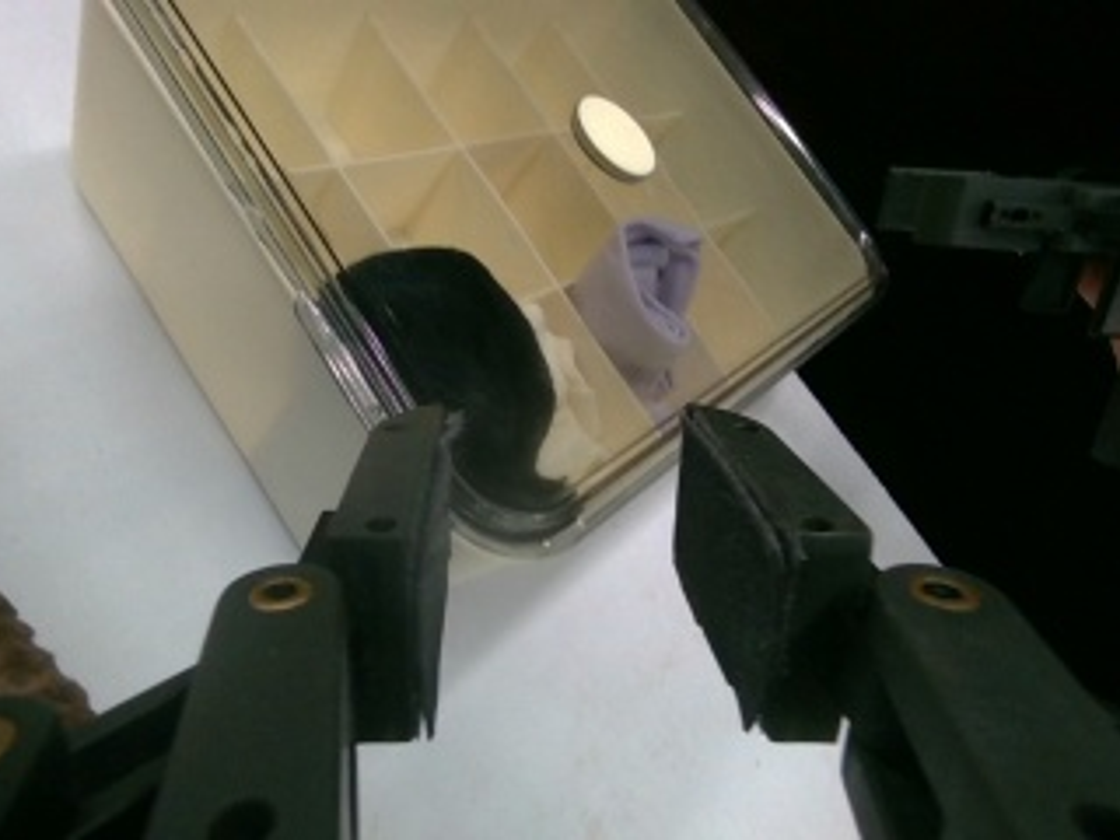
Quick one: the lilac cloth @ [631, 288] narrower than 2 cm? Reply YES or NO.
NO

how far and which way, in camera directions (left/right, up/down, forward/back), is the box @ [537, 152] from the lilac cloth @ [631, 288]? (Unit: centimetres)
2.6 cm left, 6.9 cm up, 7.1 cm forward

